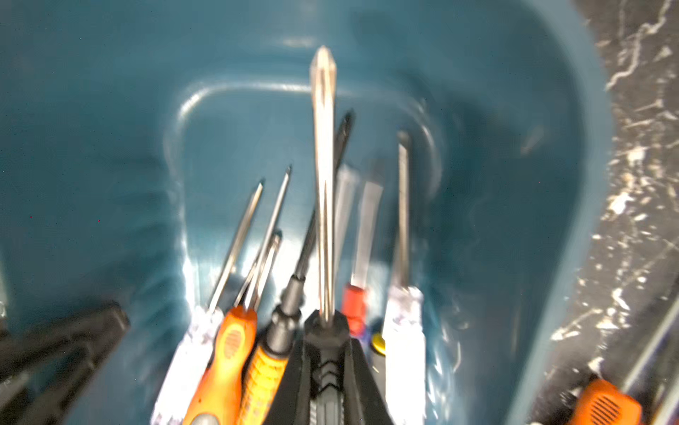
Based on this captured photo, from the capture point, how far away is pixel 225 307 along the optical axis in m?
0.15

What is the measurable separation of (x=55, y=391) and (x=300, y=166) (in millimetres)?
118

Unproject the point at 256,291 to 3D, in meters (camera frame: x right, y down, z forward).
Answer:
(-0.044, 0.042, 0.142)

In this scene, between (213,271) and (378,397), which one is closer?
(378,397)

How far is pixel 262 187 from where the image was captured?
0.13m

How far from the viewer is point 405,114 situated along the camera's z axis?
0.12 m

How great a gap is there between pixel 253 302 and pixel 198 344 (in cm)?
3.7

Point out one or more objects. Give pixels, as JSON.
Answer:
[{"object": "screwdriver", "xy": [322, 185]}]

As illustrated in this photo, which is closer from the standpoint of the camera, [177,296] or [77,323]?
[77,323]

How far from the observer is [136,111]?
0.315 feet

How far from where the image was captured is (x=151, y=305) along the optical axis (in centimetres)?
13.3

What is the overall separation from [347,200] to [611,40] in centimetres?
14.0

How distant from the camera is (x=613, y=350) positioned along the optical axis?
129 mm

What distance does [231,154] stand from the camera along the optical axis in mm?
124

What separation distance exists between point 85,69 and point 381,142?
0.11m

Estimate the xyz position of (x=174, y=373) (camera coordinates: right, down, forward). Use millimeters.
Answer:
(-89, 84, 136)

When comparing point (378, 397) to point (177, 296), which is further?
point (177, 296)

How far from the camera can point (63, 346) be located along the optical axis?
83mm
